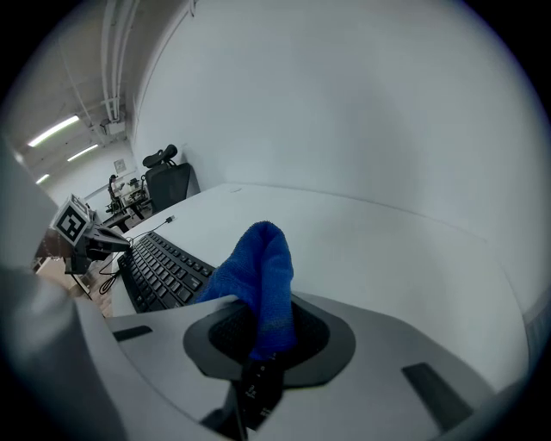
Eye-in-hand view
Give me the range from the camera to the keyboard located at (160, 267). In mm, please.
176
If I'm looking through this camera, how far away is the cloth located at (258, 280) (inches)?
3.7
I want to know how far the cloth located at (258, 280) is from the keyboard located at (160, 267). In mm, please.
200
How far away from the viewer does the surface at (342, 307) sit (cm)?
6.6
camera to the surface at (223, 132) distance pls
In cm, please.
53.7
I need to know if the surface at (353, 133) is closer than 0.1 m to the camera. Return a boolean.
False
